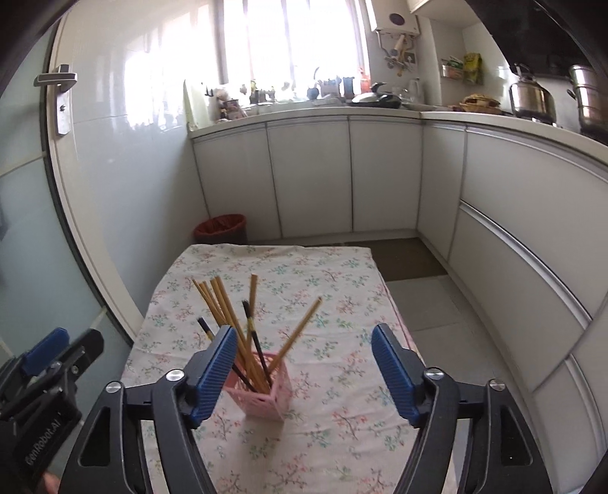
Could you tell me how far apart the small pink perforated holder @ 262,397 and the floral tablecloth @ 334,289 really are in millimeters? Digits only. 342
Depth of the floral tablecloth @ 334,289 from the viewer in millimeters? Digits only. 549
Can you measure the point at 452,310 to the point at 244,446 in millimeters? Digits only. 899
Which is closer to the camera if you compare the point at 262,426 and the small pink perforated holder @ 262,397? small pink perforated holder @ 262,397
